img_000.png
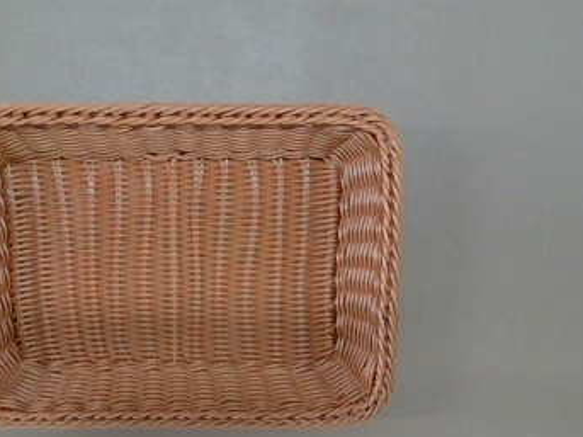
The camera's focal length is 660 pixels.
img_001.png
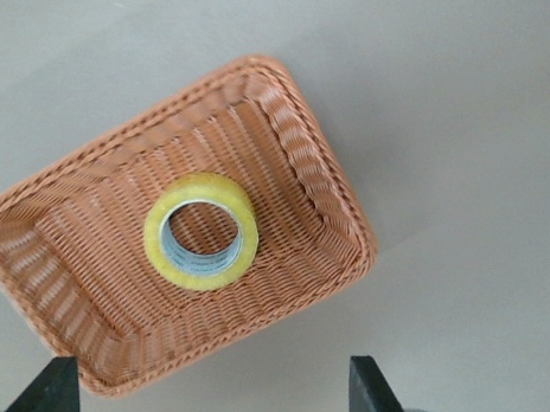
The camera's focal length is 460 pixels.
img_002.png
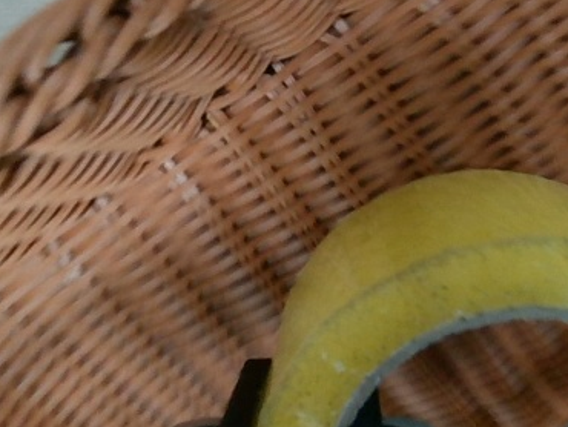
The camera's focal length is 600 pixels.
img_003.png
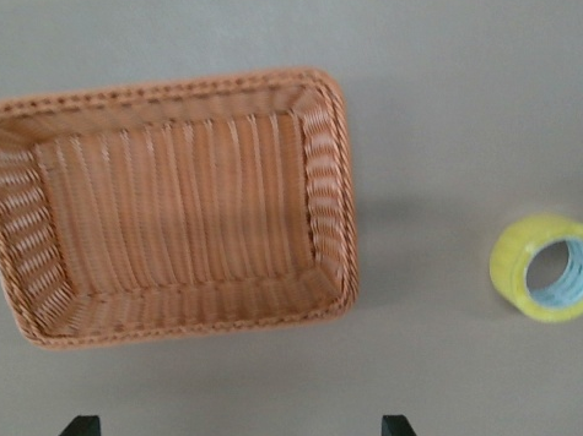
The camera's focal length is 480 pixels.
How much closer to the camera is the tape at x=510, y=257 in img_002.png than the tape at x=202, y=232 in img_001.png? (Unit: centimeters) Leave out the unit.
39.2

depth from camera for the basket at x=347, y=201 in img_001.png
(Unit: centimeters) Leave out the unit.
43.6

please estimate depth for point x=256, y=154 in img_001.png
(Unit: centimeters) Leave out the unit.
47.5

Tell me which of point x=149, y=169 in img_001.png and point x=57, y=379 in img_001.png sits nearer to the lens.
point x=57, y=379 in img_001.png

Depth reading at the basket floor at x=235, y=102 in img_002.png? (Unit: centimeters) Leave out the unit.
16.2

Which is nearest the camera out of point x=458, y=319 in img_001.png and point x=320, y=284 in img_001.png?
point x=320, y=284 in img_001.png

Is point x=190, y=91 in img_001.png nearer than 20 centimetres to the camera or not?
nope

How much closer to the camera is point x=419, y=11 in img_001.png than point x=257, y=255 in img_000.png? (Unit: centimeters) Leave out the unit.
9.4

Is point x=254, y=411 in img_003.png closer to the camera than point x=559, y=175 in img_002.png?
nope

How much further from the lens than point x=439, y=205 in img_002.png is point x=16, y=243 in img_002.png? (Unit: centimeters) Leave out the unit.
4.8

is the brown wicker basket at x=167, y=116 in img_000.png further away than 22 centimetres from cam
yep

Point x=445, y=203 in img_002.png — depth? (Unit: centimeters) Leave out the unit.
12.3

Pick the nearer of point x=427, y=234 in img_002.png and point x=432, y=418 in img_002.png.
point x=427, y=234 in img_002.png

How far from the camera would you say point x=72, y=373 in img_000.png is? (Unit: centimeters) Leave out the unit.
52.4

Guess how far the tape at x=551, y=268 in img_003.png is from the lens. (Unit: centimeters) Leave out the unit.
54.5

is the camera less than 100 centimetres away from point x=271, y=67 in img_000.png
yep

